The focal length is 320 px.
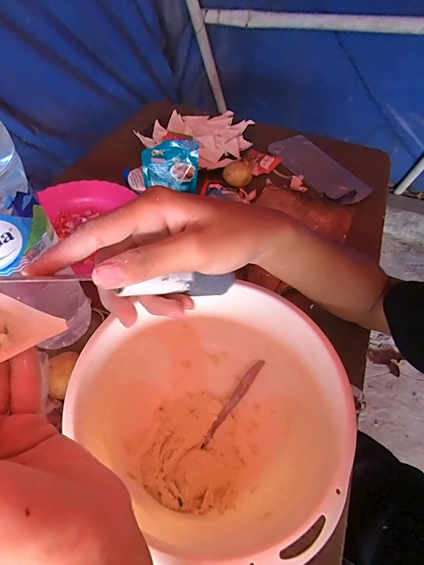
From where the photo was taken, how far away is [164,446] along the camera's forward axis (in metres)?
0.33

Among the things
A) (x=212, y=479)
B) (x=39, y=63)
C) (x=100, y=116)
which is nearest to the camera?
(x=212, y=479)

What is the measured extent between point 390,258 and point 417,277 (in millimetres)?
158

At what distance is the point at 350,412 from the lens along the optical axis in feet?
0.89

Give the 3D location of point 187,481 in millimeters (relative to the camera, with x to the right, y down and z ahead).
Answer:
(-24, 190, 305)

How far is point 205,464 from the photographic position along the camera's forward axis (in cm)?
31.7

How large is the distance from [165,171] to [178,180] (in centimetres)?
2.5

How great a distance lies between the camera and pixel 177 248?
187 millimetres

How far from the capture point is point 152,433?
0.35 m

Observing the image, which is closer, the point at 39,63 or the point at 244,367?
the point at 244,367

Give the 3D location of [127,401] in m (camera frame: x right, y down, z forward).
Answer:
(-0.094, 0.131, 0.354)

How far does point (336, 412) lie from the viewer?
0.28 m

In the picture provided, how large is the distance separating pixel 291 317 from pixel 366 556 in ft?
1.00

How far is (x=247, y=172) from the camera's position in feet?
1.99

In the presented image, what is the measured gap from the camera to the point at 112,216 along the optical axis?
0.19 meters

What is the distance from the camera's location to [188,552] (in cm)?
21.9

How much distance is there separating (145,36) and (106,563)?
125.8 centimetres

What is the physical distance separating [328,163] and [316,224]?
8.49 inches

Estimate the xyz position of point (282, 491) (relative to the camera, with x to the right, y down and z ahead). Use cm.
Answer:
(6.2, 18.6, 28.5)

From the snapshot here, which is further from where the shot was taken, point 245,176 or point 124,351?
point 245,176

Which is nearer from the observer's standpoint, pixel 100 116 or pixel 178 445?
pixel 178 445

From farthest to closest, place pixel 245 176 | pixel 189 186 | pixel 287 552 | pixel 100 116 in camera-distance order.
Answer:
pixel 100 116 > pixel 245 176 > pixel 189 186 > pixel 287 552

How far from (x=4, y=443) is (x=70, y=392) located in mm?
119
